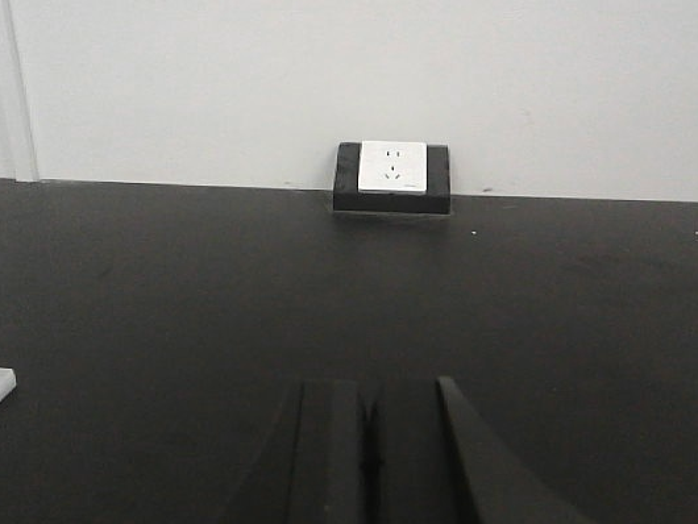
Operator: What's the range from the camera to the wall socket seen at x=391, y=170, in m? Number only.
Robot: 0.786
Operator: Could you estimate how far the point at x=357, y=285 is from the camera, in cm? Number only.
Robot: 56.5
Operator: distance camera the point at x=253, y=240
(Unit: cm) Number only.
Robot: 65.8
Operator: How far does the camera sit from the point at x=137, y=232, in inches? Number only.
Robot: 26.5
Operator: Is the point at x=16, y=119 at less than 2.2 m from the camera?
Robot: yes
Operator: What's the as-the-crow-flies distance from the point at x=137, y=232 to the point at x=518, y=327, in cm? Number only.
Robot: 39.3
